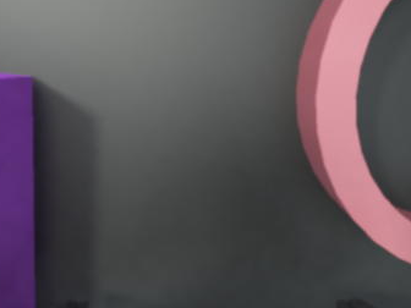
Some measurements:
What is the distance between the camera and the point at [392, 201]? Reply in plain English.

The distance from the camera to the point at [392, 201] is 0.137 m.

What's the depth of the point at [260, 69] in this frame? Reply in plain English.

The depth at the point at [260, 69] is 0.130 m.

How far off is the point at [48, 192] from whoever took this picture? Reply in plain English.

The point at [48, 192] appears at a camera distance of 0.137 m.

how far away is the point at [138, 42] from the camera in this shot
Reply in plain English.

The range from the camera to the point at [138, 42] is 0.129 m.

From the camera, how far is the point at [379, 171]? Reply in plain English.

Seen from the camera, the point at [379, 171] lies at a depth of 0.136 m.

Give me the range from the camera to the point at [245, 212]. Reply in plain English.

Relative to the camera, the point at [245, 212] sits at a depth of 0.138 m.

